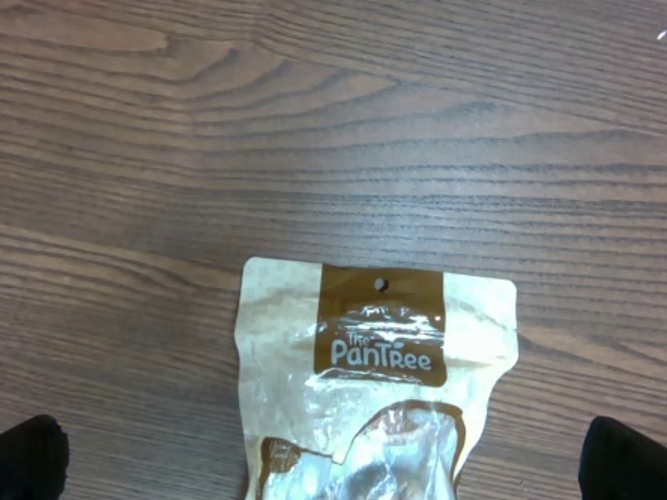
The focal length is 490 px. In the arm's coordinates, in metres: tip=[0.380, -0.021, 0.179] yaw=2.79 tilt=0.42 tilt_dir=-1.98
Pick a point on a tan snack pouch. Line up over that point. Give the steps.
Tan snack pouch: at (380, 346)
Going straight down, the gripper lands at: (307, 325)
Gap right in the image ~ 0.039 m
Gap up in the image ~ -0.010 m
Image right, in the arm's axes = (cos(yaw), sin(yaw)) = (cos(2.79), sin(2.79)) = (-0.939, 0.344)
Image up, in the arm's axes = (-sin(yaw), cos(yaw)) = (-0.344, -0.939)
Move = gap right * image right + gap up * image up = 0.039 * (-0.939, 0.344) + (-0.010) * (-0.344, -0.939) = (-0.033, 0.023) m
Target = tip + move = (0.380, -0.021) + (-0.033, 0.023) = (0.347, 0.002) m
Length of the move = sqrt((-0.033)**2 + 0.023**2) = 0.040 m
Already lined up (within 0.02 m)? 0.040 >= 0.02, so no
